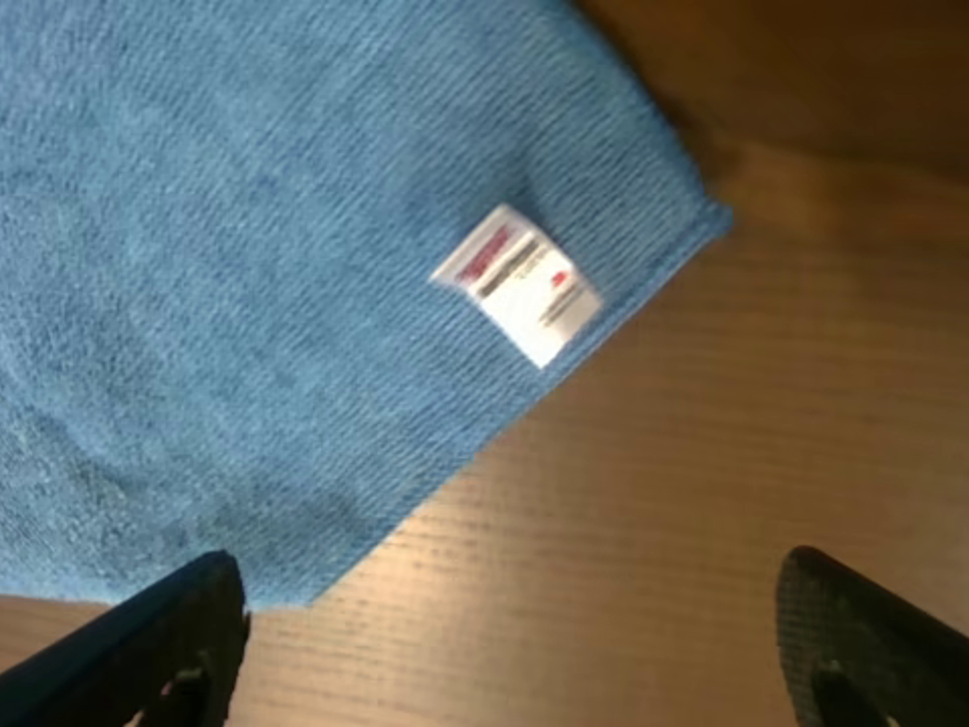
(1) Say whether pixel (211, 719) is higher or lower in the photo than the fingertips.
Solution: lower
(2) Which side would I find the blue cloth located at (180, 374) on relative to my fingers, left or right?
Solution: left
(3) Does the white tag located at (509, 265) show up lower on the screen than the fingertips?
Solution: no
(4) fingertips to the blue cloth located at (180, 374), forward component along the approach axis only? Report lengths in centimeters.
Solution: around 7.2 cm
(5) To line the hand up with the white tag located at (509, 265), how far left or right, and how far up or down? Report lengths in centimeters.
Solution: right: 0.2 cm; up: 3.0 cm
